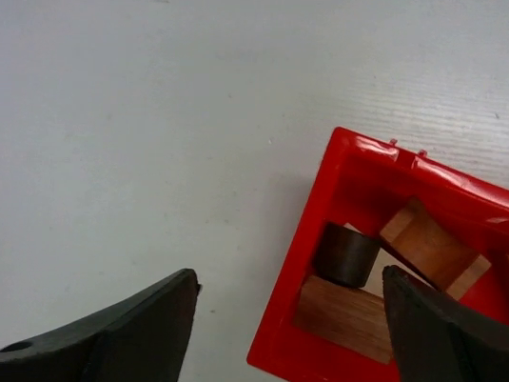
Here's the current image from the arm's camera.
Q1. closer to the fingertips — the square tan block at [429, 247] or the red bin at [282, 351]?
A1. The red bin

Q2. Relative position in the image: is the brown rectangular block at [343, 319] right or left of the square tan block at [429, 247]?
A2. Left

Q3. so is the dark cylinder more than 10 centimeters from the fingertips in a straight line or what? (yes/no)
A3. No

Q4. Which direction on screen, down or up, brings the dark cylinder to the brown rectangular block at [343, 319]?
A4. Down

